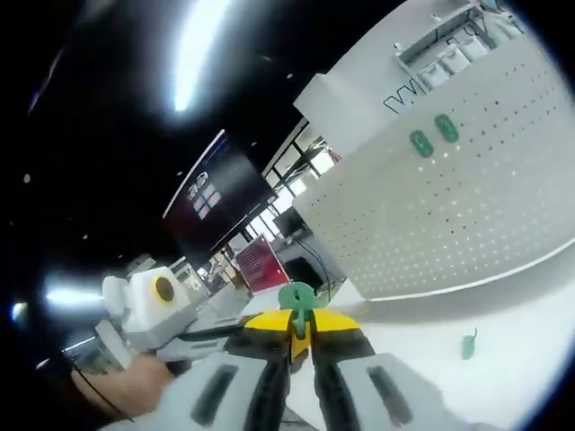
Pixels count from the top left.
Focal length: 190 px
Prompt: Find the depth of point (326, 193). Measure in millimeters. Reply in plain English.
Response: The estimated depth of point (326, 193) from the camera is 408 mm.

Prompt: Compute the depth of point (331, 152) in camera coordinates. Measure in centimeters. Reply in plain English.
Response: The camera is separated from point (331, 152) by 279.2 cm.

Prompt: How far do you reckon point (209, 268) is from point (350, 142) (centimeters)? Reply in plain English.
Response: As the crow flies, point (209, 268) to point (350, 142) is 467.7 cm.

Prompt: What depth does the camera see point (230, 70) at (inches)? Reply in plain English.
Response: The z-distance from the camera to point (230, 70) is 60.4 in.

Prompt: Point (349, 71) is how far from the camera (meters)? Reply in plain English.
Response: From the lens, point (349, 71) is about 2.098 m away.

